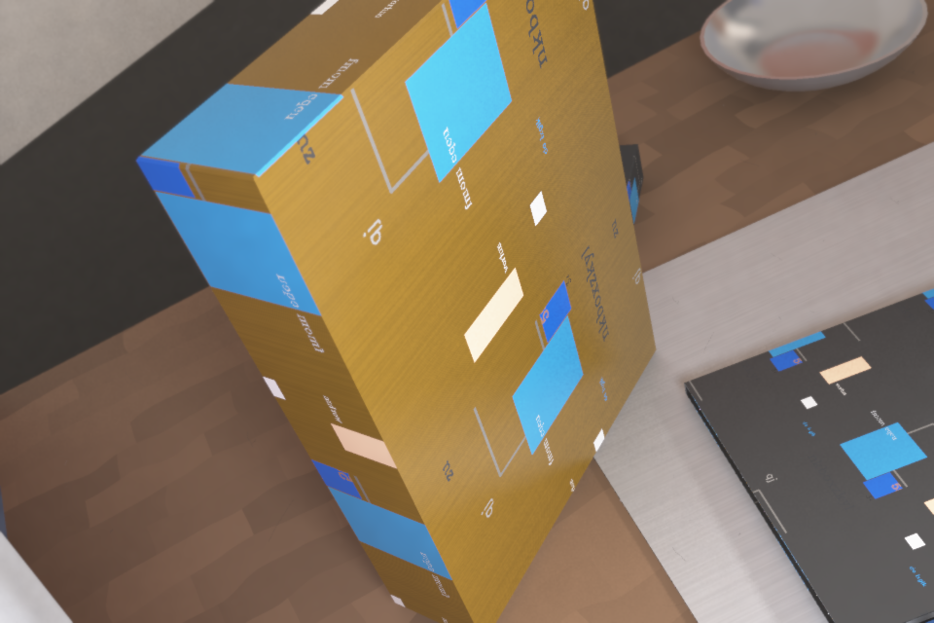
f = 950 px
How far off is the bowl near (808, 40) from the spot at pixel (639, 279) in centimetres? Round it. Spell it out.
Thirty-five centimetres
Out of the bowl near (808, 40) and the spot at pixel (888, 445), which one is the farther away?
The bowl near (808, 40)
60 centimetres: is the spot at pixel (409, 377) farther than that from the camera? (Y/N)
N
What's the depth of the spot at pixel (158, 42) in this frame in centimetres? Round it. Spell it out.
Two hundred eighty-three centimetres
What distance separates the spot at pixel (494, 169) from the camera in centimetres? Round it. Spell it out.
Thirty-seven centimetres
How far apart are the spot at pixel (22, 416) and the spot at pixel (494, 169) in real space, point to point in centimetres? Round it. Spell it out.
Forty-five centimetres
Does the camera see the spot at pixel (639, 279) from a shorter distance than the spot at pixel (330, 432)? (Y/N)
N
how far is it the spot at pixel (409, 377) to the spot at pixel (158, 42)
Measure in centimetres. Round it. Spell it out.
Two hundred seventy-seven centimetres
